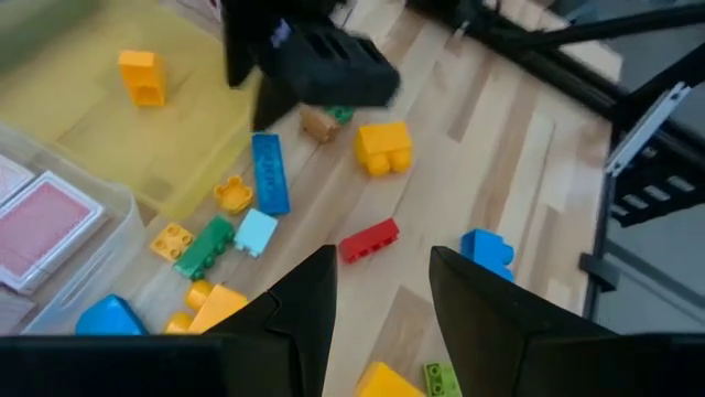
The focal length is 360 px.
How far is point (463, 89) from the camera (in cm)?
54.9
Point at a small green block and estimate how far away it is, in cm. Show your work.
Pixel: (209, 246)
Edges: (184, 275), (228, 223)
Apparent size = √((228 − 184)² + (275 − 223)²) = 68 px
Actual size ≈ 6.2 cm
Depth = focal length × actual size / apparent size = 360 × 6.2 / 68 = 32.8 cm
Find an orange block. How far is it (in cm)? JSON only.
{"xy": [140, 64], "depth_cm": 35.5}
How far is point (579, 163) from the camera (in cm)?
55.4
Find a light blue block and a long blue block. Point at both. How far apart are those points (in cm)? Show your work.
Light blue block: pixel (258, 226), depth ≈ 37.3 cm
Long blue block: pixel (270, 176), depth ≈ 40.0 cm
Gap in the image plane ≈ 5.4 cm
Depth gap = 40.0 − 37.3 = 2.7 cm
Distance = √(gap in the image plane² + depth gap²) = √(5.4² + 2.7²) = 6.0 cm
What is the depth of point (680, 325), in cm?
154.9
